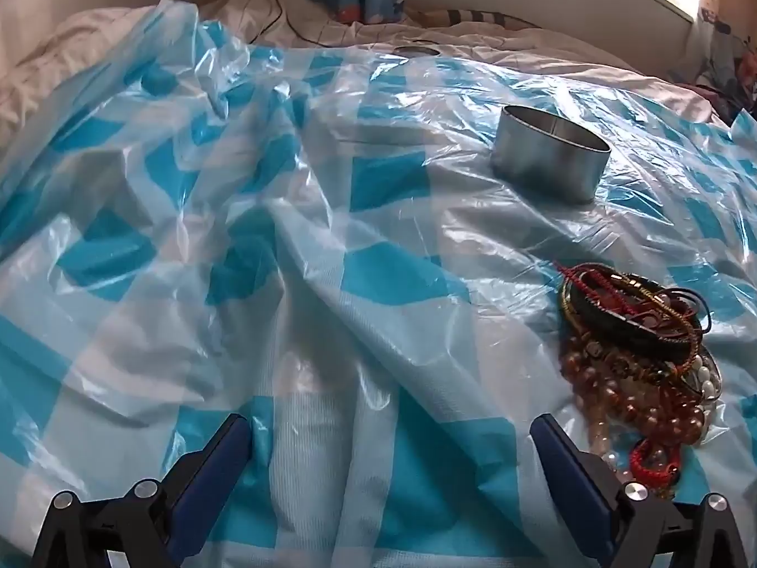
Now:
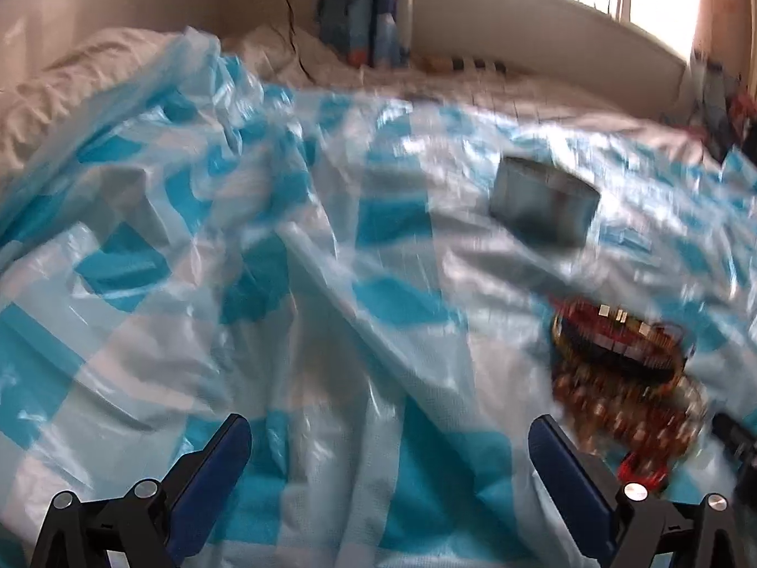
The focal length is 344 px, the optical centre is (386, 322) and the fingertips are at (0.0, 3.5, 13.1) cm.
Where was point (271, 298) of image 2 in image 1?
[259, 274]
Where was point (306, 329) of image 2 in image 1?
[295, 310]
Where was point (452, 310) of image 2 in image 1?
[451, 281]
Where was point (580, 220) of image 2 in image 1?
[589, 175]
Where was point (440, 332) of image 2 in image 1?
[436, 309]
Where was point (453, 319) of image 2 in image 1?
[452, 292]
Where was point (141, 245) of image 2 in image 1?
[124, 228]
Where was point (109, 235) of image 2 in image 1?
[90, 223]
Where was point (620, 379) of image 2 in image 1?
[632, 356]
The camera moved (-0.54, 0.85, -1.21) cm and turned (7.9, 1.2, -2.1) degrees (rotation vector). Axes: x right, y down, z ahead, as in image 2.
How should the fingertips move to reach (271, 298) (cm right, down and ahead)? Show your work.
Match in image 1: (259, 274)
Lens distortion: too large to triangulate
Depth ≈ 16.7 cm
Right of the camera ≈ -5.8 cm
Down from the camera ≈ -1.2 cm
From the fingertips = (right, down, depth) − fingertips = (-5.8, -1.2, 16.7) − (0.0, 3.5, 13.1) = (-5.8, -4.7, 3.6) cm
Is that point where the fingertips would close? no
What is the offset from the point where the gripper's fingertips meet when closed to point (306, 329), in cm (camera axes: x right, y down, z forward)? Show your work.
Match in image 1: (295, 310)
Lens distortion: small
With the camera's turn undone = (295, 310) rotated by (-7.9, -1.2, 2.1) degrees = (286, 354)
Shift in y = 354 − 329 = 25 px
Pixels from centre = 354 − 322 = 32 px
Depth = (focal length × move down − pixels from centre × move ahead) ÷ shift = (344 × 0.85 − 32 × (-1.21)) ÷ 25 = (292.4 − (-38.72)) ÷ 25 = 331.12 ÷ 25 = 13.2 cm
Right of the camera = (x − centre x) × depth ÷ focal length = (306 − 386) × 13.2 ÷ 344 = -3.1 cm
Down from the camera = (y − centre y) × depth ÷ focal length = (329 − 322) × 13.2 ÷ 344 = 0.3 cm
From the fingertips = (right, down, depth) − fingertips = (-3.1, 0.3, 13.2) − (0.0, 3.5, 13.1) = (-3.1, -3.2, 0.1) cm
Is that point where the fingertips would close? no
